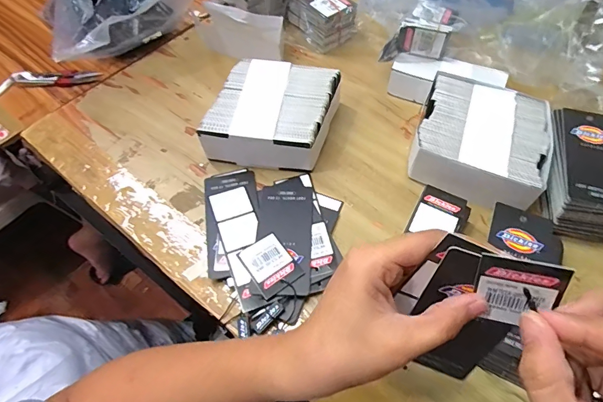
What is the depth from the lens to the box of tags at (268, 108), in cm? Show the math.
Edges: (204, 116), (334, 115)
Actual span across the view ~ 13.6 cm
Span in pixels = sqrt((334 - 204)**2 + (116 - 115)**2) = 130 px
Focal length ~ 400 px
Depth = focal length * actual span / span in pixels = 400 * 13.6 / 130 = 41.8 cm
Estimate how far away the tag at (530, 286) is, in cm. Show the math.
Edges: (475, 282), (570, 282)
Actual span across the view ~ 4.6 cm
Span in pixels = 570 - 475 = 95 px
Depth = focal length * actual span / span in pixels = 400 * 4.6 / 95 = 19.4 cm
